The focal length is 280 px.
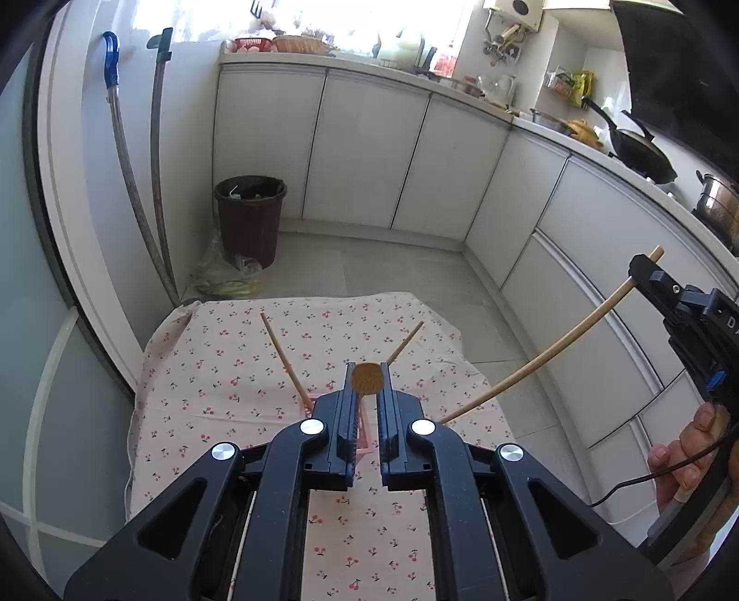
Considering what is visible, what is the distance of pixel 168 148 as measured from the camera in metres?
0.543

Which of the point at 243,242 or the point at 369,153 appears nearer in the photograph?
the point at 243,242

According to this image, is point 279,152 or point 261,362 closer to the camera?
point 261,362

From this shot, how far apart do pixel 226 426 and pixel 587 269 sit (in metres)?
0.993

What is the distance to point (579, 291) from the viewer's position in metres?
0.725

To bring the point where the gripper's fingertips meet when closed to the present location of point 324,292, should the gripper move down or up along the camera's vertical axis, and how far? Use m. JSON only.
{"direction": "up", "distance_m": 0.069}

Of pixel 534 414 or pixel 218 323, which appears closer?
pixel 218 323

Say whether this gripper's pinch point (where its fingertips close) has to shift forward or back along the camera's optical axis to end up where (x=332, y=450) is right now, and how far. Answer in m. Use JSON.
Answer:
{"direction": "back", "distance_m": 0.056}

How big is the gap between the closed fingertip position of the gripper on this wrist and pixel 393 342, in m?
0.411

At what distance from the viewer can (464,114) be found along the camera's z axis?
0.943 meters

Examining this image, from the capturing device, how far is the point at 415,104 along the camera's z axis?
0.899m

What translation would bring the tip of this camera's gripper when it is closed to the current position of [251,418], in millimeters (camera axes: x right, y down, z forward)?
(-174, 136, 237)

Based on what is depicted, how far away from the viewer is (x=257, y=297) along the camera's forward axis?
91.0 centimetres

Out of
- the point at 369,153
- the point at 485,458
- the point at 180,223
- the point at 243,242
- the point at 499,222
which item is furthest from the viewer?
the point at 499,222

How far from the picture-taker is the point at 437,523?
50mm

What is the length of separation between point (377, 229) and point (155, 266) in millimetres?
1004

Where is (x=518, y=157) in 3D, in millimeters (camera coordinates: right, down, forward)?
(625, -606, 970)

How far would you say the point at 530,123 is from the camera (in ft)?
2.761

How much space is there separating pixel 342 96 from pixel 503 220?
82.8 centimetres

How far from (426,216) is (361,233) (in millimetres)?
313

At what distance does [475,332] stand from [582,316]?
42.5 cm

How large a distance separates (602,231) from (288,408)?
3.068ft

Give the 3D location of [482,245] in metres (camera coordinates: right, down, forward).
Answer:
(0.532, -0.265, 1.253)

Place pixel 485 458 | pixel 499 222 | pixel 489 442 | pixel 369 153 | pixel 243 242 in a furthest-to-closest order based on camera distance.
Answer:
pixel 499 222, pixel 369 153, pixel 243 242, pixel 489 442, pixel 485 458

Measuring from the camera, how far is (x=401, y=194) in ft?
3.858

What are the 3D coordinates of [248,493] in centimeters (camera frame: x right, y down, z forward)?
(-3.5, 5.6, 6.3)

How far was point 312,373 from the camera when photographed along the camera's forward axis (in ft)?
1.454
